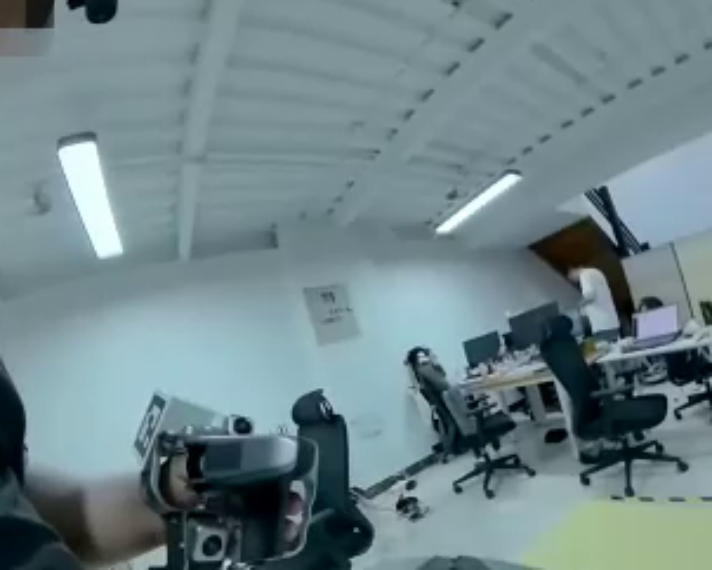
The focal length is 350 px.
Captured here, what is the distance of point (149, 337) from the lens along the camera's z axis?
122.14 inches

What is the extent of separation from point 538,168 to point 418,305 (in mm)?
2114

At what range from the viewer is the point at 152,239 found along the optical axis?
3.38m

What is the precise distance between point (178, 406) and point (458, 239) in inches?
198.64

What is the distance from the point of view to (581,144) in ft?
11.08

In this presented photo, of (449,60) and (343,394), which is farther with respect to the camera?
(343,394)

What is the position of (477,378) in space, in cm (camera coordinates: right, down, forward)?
(119.1, 89.8, 331.8)

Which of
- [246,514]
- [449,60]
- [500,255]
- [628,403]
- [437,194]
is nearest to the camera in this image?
[246,514]

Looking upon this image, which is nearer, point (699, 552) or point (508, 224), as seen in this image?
point (699, 552)

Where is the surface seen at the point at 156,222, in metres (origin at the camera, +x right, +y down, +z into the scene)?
(-1.728, -0.594, 3.175)

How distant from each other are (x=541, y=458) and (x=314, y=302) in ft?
8.64

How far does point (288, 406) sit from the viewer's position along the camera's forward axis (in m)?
3.28

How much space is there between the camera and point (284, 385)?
334.6 cm

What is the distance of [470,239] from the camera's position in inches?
197.18

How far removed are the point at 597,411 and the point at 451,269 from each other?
3168mm

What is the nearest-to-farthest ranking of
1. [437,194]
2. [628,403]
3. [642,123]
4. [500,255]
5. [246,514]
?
[246,514] < [628,403] < [642,123] < [437,194] < [500,255]

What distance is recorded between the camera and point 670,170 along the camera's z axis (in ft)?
19.69

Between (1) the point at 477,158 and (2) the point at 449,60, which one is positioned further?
(1) the point at 477,158

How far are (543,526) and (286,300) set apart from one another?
304.1cm

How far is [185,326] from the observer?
3.26 meters

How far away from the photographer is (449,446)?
242.2 cm

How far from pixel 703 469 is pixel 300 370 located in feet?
10.98

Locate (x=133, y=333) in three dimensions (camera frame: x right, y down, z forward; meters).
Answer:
(-1.966, 0.324, 3.068)
